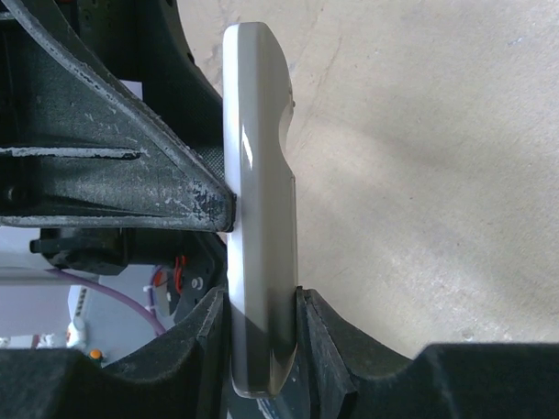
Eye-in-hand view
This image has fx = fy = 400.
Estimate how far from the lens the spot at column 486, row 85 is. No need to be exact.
0.21 m
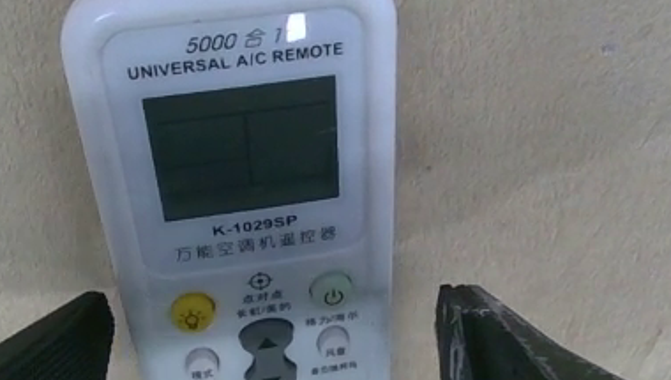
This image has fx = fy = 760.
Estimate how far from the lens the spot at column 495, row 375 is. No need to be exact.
0.13 m
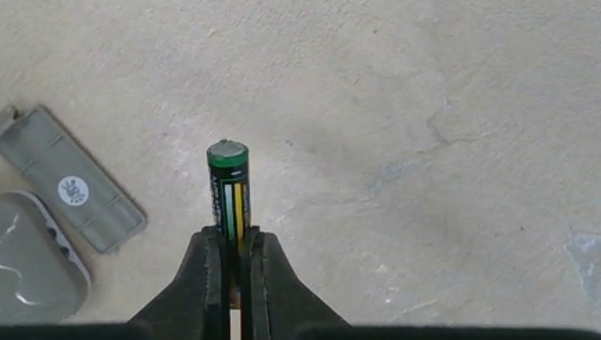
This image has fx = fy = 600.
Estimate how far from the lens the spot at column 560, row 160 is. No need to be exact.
0.21 m
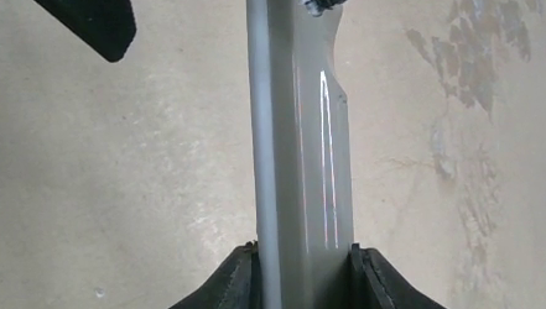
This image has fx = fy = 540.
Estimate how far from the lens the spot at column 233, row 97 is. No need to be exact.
0.31 m
